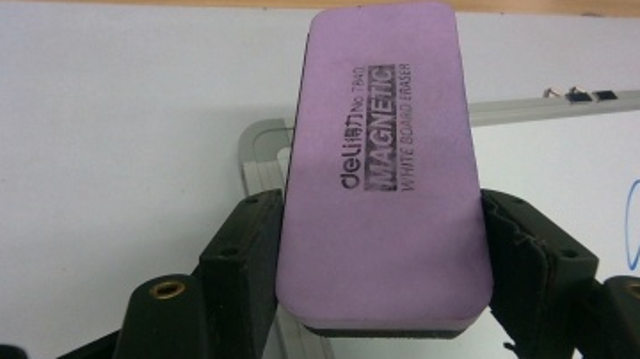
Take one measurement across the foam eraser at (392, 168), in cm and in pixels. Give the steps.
Real size ≈ 4.8 cm
Endpoints: (290, 168), (475, 168)
Apparent size = 475 − 290 = 185 px
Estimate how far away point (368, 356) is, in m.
0.147
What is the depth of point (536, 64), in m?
0.290
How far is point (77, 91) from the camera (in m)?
0.194
